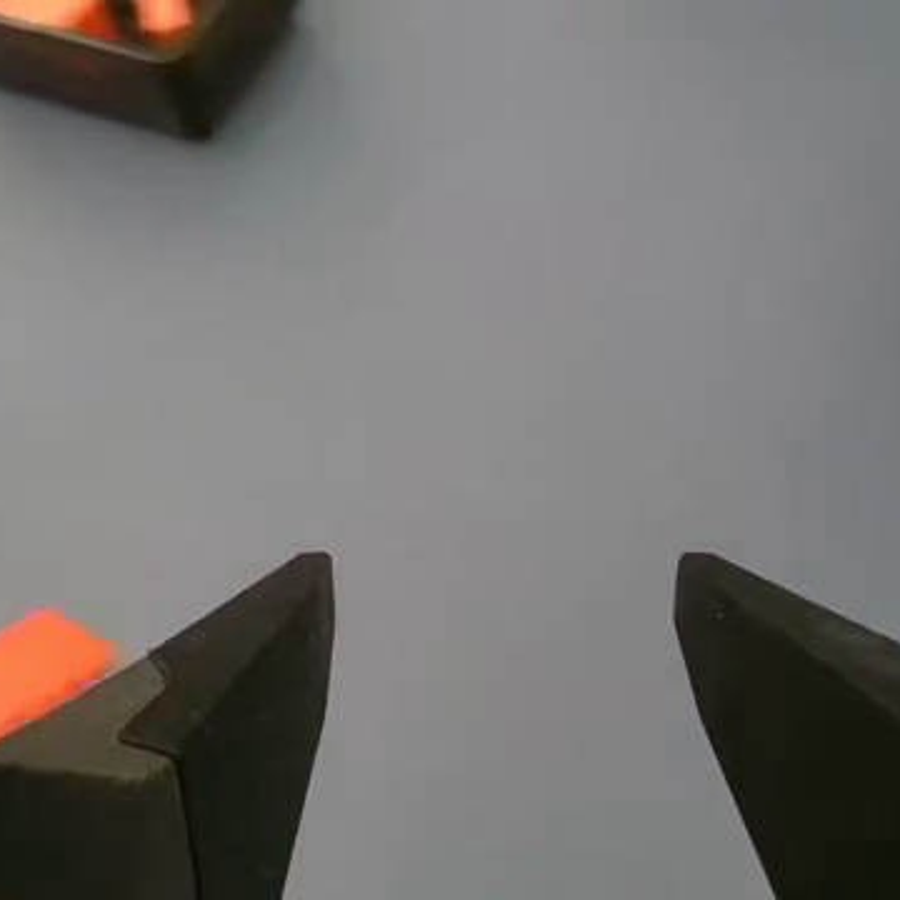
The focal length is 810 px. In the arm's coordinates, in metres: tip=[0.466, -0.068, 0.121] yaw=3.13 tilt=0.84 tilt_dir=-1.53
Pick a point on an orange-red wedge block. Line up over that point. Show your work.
Orange-red wedge block: at (21, 671)
Going straight down, the gripper lands at: (495, 745)
Gap right in the picture ≈ -0.131 m
Gap up in the picture ≈ 0.017 m
Picture right, in the arm's axes = (cos(yaw), sin(yaw)) = (cos(3.13), sin(3.13)) = (-1.000, 0.012)
Picture up, in the arm's axes = (-sin(yaw), cos(yaw)) = (-0.012, -1.000)
Move = gap right × picture right + gap up × picture up = -0.131 × (-1.000, 0.012) + 0.017 × (-0.012, -1.000) = (0.131, -0.019) m
Target = tip + move = (0.466, -0.068) + (0.131, -0.019) = (0.597, -0.087) m
Length of the move = √(0.131² + (-0.019)²) = 0.132 m
Lined up already (within 0.02 m)? 0.132 ≥ 0.02, so no
